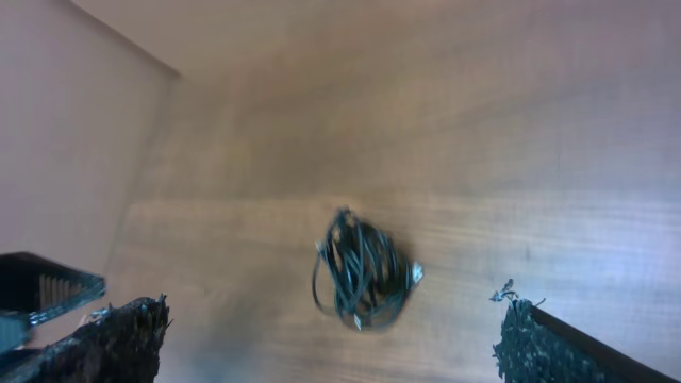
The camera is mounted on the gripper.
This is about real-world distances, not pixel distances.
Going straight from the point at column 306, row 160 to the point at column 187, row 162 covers 0.381 metres.
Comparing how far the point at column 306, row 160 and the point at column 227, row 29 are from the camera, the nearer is the point at column 306, row 160.
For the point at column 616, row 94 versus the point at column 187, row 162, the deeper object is the point at column 187, row 162.
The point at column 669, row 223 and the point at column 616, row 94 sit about 0.125 metres from each other.
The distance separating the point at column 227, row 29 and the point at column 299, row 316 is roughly 0.647 metres.
